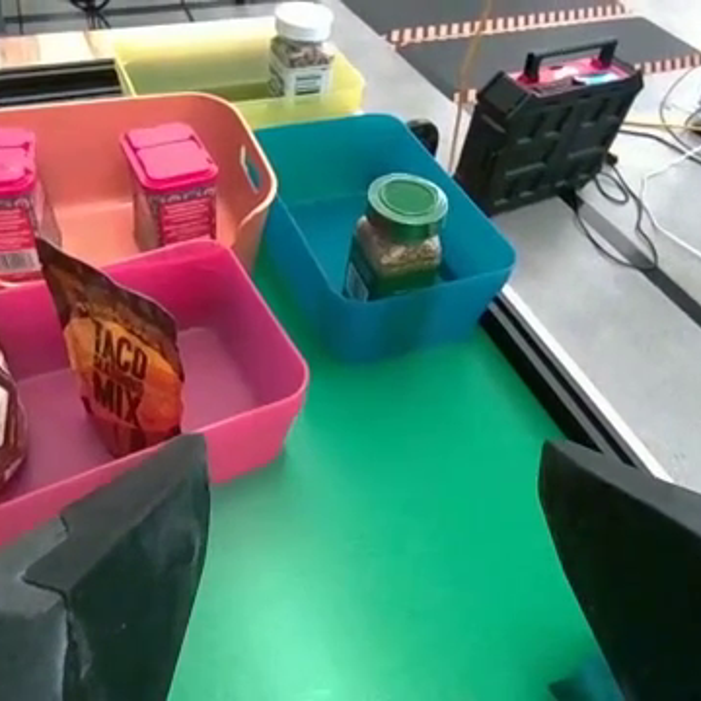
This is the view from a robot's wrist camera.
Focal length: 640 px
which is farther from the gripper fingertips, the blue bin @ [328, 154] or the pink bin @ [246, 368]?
the blue bin
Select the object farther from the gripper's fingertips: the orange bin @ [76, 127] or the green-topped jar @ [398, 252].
the orange bin
